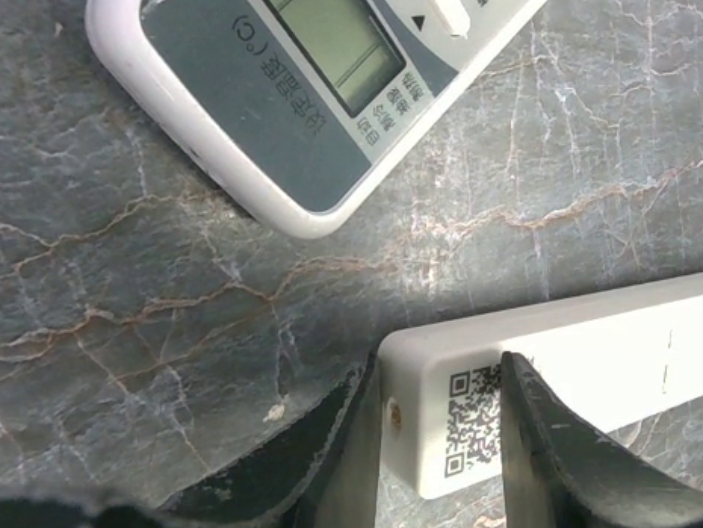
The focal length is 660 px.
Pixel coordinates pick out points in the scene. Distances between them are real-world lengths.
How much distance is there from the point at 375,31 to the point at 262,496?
8.2 centimetres

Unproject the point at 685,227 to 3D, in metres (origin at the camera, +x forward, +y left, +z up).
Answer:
(0.204, -0.111, 0.012)

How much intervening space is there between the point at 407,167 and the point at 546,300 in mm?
61

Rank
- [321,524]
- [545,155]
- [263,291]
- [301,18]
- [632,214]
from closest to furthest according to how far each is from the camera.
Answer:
[321,524] < [301,18] < [263,291] < [545,155] < [632,214]

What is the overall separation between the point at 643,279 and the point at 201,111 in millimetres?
150

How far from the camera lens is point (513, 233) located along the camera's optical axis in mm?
167

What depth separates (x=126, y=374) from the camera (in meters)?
0.127

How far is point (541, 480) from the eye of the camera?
0.078m

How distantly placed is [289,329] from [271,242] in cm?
1.9

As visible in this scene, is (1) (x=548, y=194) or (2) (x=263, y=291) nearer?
(2) (x=263, y=291)

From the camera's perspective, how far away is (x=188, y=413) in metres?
0.134

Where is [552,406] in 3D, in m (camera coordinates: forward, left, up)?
(0.104, -0.034, -0.024)

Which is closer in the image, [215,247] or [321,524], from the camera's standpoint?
[321,524]

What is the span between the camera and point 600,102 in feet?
0.564

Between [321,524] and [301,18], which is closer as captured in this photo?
[321,524]

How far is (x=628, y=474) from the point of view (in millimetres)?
77

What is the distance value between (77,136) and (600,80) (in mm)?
128

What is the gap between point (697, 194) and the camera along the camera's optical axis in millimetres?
204

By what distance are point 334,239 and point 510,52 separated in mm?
63

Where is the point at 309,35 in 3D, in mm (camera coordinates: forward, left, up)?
(113, 7, 38)

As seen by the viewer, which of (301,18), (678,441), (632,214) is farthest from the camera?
(678,441)

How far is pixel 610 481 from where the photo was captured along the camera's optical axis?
7.5cm

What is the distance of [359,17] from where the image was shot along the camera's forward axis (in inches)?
4.58
